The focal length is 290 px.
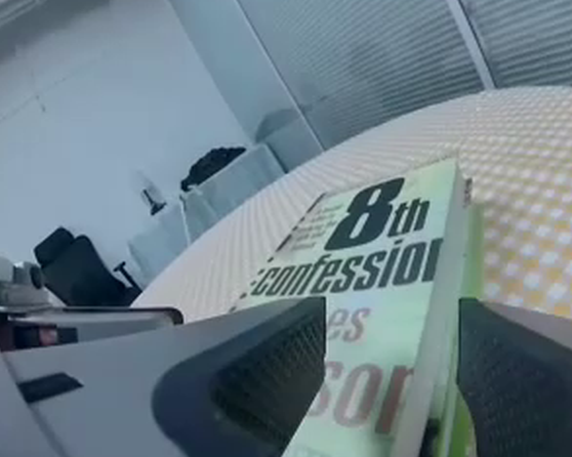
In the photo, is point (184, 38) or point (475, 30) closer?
point (475, 30)

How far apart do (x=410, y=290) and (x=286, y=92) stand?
1605 mm

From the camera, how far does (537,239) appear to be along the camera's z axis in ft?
0.539

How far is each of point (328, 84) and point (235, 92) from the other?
1.184 m

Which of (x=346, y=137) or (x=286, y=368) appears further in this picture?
(x=346, y=137)

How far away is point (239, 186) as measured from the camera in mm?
2310

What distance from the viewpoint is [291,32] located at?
3.775ft

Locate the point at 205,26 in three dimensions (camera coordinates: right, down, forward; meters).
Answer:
(-0.650, -1.355, 1.834)

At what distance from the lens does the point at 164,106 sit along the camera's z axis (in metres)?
2.447

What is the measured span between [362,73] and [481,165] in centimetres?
87.8

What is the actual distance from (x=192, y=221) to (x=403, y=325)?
218.0cm

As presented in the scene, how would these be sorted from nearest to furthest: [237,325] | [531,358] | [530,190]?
[531,358] < [237,325] < [530,190]

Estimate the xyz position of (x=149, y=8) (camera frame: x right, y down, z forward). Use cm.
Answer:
(-132.5, -177.0, 216.7)

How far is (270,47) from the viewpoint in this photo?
1375 mm

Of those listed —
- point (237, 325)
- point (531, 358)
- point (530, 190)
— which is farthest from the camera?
point (530, 190)

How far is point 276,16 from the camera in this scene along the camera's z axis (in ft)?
3.818

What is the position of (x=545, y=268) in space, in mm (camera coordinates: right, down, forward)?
(162, 36, 146)

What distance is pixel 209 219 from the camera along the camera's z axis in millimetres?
2229

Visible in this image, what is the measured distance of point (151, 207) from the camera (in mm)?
2649

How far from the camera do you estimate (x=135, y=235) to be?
210.2 centimetres

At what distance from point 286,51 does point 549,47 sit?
3.836 ft

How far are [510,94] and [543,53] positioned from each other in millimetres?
264

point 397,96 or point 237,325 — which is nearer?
point 237,325
